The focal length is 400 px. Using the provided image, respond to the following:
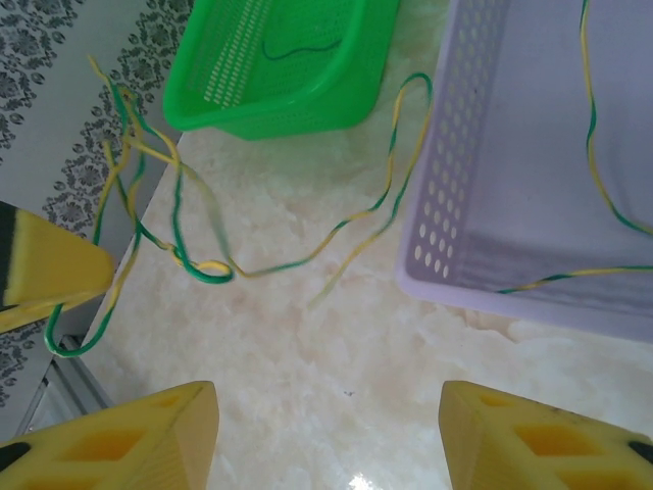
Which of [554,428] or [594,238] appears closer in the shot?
[554,428]

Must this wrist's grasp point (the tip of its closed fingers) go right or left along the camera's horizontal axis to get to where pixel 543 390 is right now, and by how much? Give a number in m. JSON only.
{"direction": "right", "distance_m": 0.135}

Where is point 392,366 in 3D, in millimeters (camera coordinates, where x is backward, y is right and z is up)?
(-311, 51, -91)

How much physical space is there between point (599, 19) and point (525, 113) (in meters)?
0.085

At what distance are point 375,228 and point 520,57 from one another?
0.596 feet

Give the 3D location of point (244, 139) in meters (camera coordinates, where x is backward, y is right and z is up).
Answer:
(-0.490, -0.101, 0.134)

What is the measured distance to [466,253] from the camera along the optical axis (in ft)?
0.988

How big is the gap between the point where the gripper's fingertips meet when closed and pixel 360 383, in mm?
241

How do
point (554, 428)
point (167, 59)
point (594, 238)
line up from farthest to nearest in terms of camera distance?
1. point (167, 59)
2. point (594, 238)
3. point (554, 428)

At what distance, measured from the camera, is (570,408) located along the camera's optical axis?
239mm

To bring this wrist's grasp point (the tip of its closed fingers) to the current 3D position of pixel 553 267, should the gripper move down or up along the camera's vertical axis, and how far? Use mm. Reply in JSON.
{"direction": "up", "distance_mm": 23}

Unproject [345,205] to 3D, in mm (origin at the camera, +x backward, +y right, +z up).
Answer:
(-386, 18, 42)

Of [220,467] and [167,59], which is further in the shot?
[167,59]

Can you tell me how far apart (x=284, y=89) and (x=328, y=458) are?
404mm

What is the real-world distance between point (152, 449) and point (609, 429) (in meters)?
0.076

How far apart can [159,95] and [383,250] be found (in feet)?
1.613

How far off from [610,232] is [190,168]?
1.631 feet

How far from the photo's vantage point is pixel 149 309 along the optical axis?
518 mm

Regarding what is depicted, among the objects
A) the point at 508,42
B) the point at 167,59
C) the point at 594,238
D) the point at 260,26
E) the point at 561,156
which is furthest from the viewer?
the point at 167,59

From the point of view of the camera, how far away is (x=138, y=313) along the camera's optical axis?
0.529 metres

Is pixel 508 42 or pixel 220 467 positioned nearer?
pixel 508 42

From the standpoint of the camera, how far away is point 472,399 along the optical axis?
0.078 metres

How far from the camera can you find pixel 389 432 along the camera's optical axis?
29.6cm

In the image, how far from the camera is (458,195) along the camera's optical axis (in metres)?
0.294

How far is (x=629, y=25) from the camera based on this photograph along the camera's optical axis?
0.285 m

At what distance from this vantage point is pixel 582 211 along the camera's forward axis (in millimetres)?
266

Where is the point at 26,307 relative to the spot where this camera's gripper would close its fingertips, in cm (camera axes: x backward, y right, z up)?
(-5.0, -10.9, 1.4)
